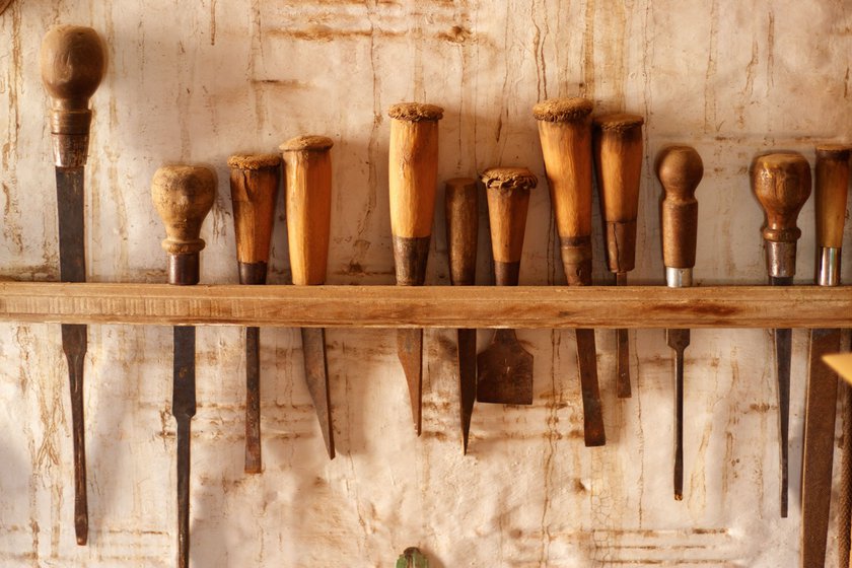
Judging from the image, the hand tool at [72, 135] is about 14 inches long.
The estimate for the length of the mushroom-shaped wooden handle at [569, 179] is 5 inches.
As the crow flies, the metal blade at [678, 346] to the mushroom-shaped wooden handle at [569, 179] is 6 inches.
